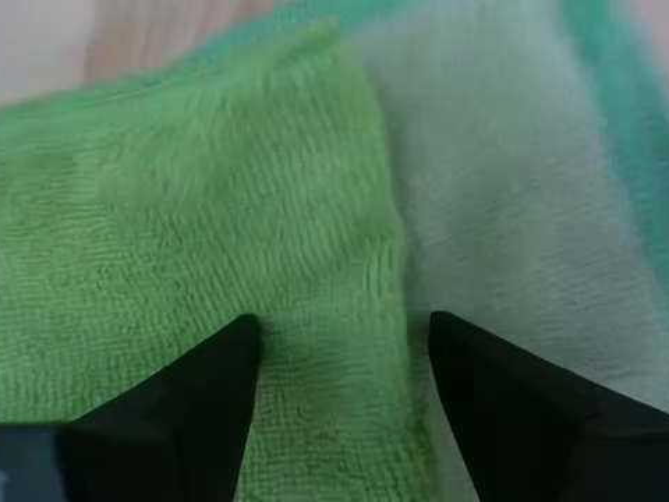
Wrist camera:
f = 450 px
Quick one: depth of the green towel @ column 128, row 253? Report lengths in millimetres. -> 117
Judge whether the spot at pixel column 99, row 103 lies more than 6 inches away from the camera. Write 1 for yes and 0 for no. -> 0
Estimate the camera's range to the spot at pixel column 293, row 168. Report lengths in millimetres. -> 113
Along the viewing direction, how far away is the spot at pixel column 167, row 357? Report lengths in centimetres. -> 11.5
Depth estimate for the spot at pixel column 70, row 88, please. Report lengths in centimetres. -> 13.6
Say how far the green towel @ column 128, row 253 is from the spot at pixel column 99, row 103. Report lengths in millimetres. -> 44
